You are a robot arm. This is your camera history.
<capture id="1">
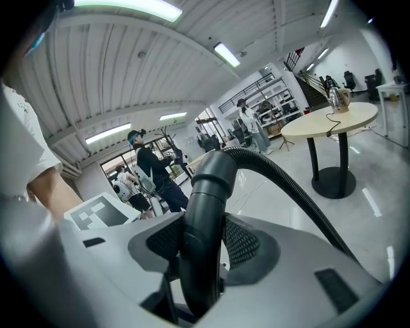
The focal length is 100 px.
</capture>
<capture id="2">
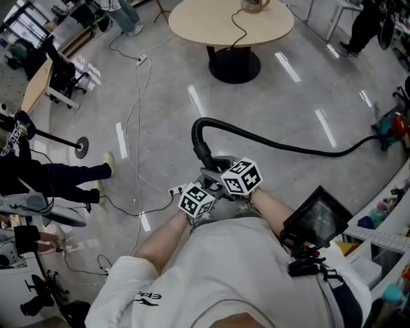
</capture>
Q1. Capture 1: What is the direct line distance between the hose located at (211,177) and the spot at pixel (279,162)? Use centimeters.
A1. I'd say 222 cm.

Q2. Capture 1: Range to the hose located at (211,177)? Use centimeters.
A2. Its depth is about 10 cm.

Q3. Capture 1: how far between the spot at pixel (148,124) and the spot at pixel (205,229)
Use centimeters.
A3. Straight line: 423 cm.

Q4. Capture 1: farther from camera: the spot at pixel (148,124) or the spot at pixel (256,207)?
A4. The spot at pixel (148,124) is deeper.

